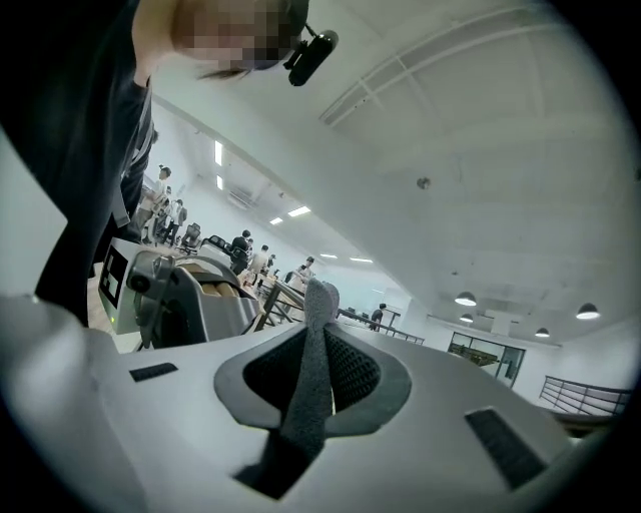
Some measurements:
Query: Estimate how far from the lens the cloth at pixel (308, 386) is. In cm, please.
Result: 9 cm
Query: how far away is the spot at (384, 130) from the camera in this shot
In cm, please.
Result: 183 cm
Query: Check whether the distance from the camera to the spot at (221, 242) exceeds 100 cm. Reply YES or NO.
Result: YES
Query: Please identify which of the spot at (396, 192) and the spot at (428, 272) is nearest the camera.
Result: The spot at (396, 192)
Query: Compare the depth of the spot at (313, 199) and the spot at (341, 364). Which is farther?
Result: The spot at (313, 199)
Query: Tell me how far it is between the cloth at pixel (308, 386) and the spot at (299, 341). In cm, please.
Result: 4 cm
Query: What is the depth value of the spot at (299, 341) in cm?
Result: 9 cm
